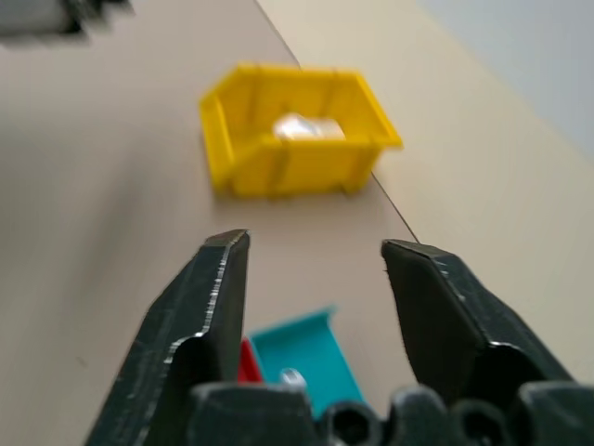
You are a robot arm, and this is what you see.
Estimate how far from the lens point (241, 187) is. roughly 33.0 centimetres
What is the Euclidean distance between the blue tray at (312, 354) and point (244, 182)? roughly 15.4 centimetres
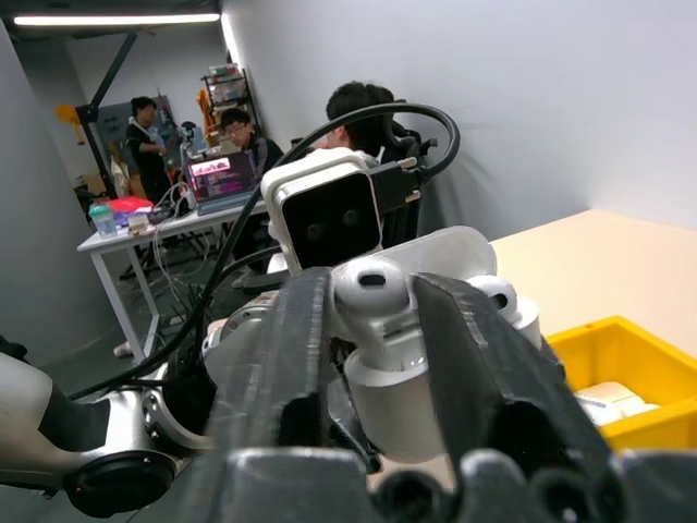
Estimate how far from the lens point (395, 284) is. roughly 11.7 centimetres
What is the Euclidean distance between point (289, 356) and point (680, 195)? roughly 83.5 centimetres
